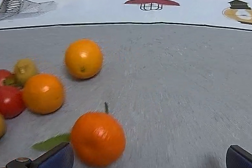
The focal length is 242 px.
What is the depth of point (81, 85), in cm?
22.4
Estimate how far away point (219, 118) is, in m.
0.195
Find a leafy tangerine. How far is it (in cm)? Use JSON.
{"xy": [98, 139], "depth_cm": 15.2}
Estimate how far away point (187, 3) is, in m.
0.344
